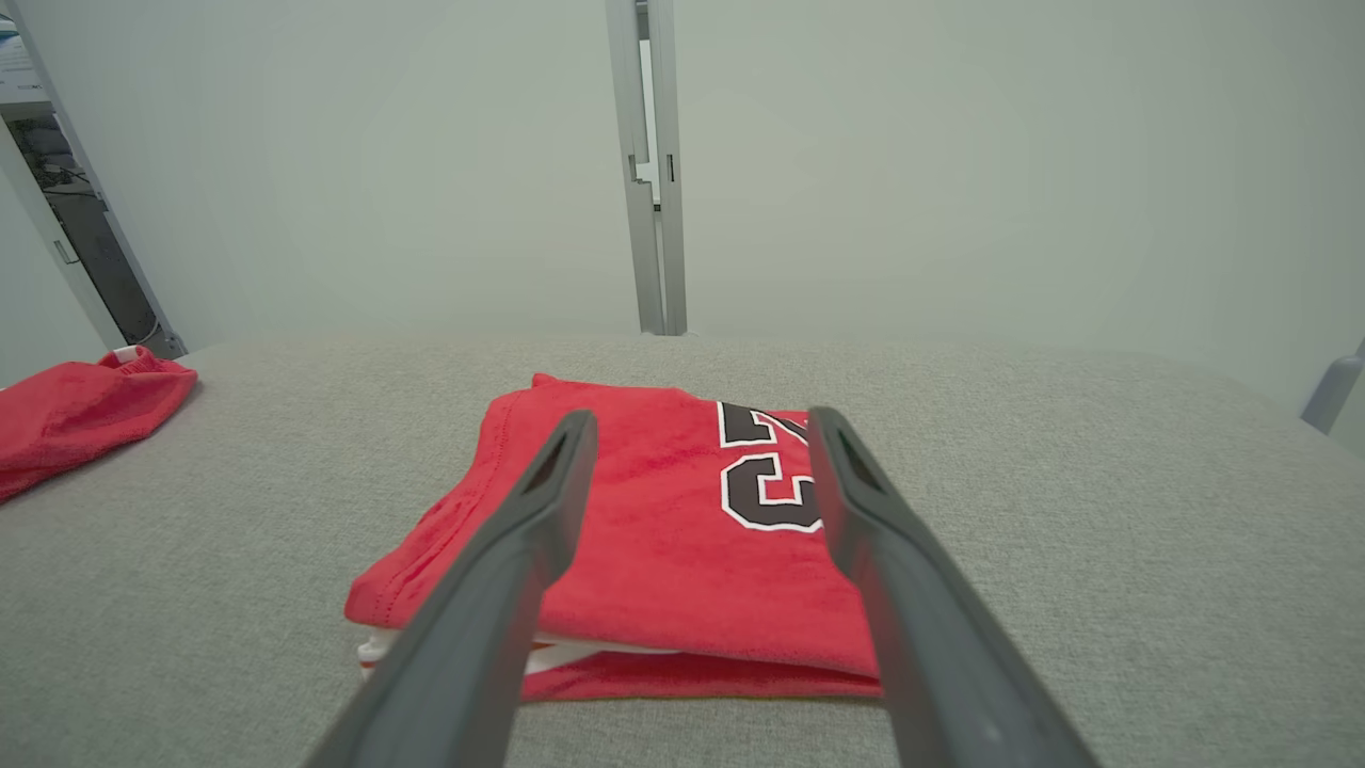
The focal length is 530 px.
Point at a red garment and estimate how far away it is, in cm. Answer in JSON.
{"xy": [704, 577], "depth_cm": 20.9}
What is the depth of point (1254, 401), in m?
0.374
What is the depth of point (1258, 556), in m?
0.243
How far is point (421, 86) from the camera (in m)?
0.731
